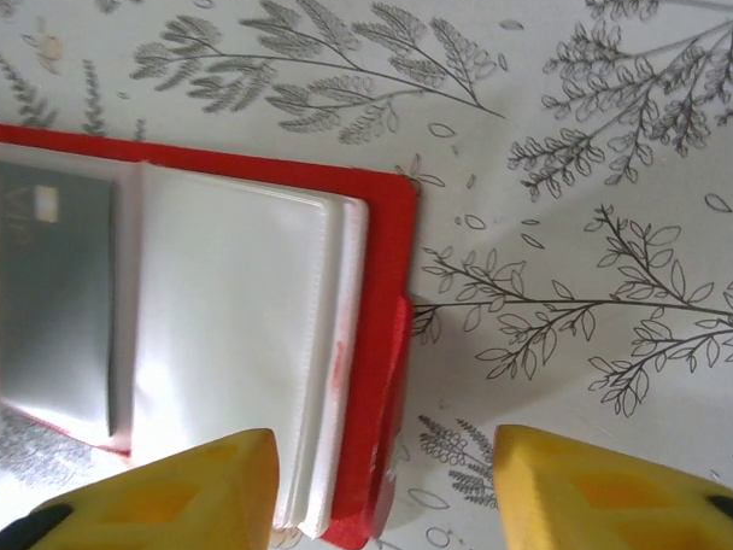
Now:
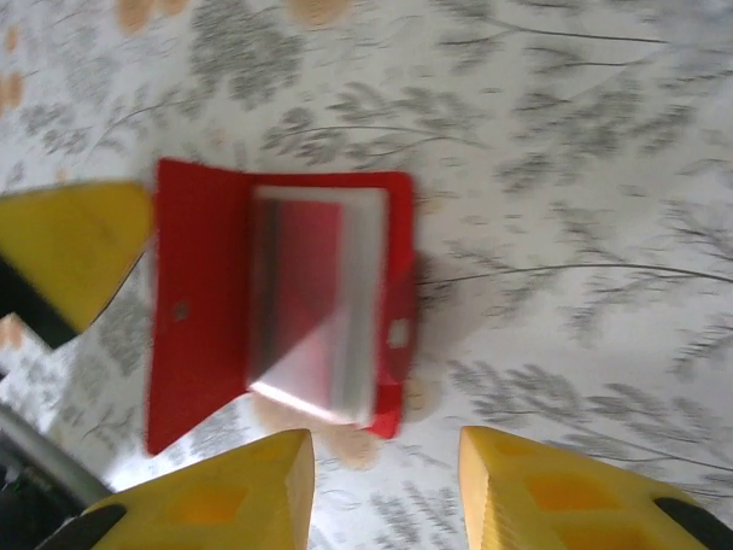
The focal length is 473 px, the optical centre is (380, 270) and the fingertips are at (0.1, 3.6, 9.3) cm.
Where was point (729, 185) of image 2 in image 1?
out of view
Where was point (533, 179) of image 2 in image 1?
[567, 170]
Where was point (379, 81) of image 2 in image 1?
out of view
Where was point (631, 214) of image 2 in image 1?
[708, 236]
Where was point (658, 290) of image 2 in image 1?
out of view
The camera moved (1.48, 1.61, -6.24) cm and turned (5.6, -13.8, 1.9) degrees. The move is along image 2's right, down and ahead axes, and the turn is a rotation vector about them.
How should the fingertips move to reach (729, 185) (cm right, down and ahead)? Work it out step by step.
In image 1: out of view, so can't triangulate
Depth: about 12.8 cm
Right of the camera: about 9.6 cm
Down from the camera: about -2.4 cm
From the fingertips = (right, down, depth) - fingertips = (9.6, -2.4, 12.8) - (0.1, 3.6, 9.3) = (9.5, -6.0, 3.5) cm
Between the fingers? no
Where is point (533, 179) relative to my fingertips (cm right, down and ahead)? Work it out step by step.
In image 1: (567, 170)
Lens distortion: small
Without the rotation = (567, 170) rotated by (-5.6, 13.8, -1.9) degrees = (707, 198)
Shift in x = 707 - 533 = 174 px
Pixels from centre = 707 - 380 = 327 px
Depth = (focal length * move right - pixels from centre * move ahead) / shift = (473 * 1.48 - 327 * (-6.24)) / 174 = (700.04 - (-2040.48)) / 174 = 2740.52 / 174 = 15.8 cm
Right of the camera = (x - centre x) * depth / focal length = (533 - 380) * 15.8 / 473 = 5.1 cm
Down from the camera = (y - centre y) * depth / focal length = (179 - 270) * 15.8 / 473 = -3.0 cm
From the fingertips = (right, down, depth) - fingertips = (5.1, -3.0, 15.8) - (0.1, 3.6, 9.3) = (5.0, -6.6, 6.5) cm
Between the fingers? no
